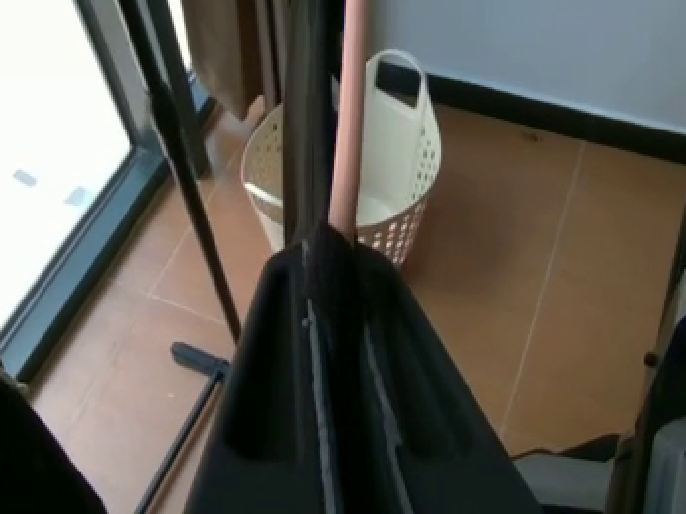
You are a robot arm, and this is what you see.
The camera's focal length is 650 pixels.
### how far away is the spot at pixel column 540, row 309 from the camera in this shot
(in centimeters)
141.3

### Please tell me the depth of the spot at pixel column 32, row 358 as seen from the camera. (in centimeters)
131.5

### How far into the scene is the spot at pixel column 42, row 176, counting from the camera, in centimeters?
133.5

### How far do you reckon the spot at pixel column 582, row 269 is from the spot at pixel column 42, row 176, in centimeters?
119.7

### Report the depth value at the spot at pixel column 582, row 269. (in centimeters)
146.2

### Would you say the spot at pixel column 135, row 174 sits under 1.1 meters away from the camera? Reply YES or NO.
NO

